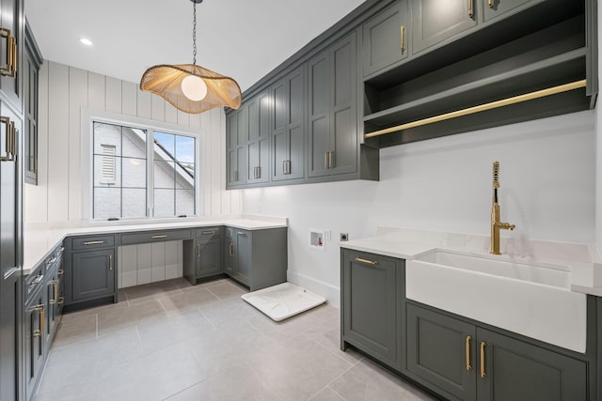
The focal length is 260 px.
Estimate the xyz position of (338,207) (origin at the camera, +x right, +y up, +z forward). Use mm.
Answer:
(438, -78, 3072)

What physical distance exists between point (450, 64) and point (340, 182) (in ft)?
4.86

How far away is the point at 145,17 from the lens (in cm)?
246

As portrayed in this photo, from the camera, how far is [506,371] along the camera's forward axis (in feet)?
4.22

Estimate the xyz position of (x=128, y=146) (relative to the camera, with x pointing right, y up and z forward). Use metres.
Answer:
(-2.59, 0.82, 3.90)

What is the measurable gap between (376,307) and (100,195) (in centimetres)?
392

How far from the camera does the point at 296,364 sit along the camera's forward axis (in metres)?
1.96

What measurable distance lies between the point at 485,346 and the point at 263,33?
10.3 ft

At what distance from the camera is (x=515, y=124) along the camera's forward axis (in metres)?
1.80

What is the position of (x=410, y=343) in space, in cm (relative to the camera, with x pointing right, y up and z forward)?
(70, -91, 166)

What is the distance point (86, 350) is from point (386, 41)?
11.7 ft

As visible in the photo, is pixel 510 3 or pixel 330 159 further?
pixel 330 159

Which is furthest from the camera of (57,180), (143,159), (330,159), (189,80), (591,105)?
(143,159)

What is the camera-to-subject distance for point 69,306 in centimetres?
291

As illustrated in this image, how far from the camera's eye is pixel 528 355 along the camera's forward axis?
1.22 m

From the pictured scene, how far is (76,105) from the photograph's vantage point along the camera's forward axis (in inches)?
134

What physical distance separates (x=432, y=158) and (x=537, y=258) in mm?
1008

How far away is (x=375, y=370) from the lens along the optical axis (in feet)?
6.24

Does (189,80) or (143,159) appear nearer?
(189,80)

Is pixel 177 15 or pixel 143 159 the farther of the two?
pixel 143 159

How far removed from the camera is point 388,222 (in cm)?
256

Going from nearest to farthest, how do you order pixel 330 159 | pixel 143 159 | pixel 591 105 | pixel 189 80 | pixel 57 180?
1. pixel 591 105
2. pixel 189 80
3. pixel 330 159
4. pixel 57 180
5. pixel 143 159

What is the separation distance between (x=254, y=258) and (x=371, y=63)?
2.60 meters
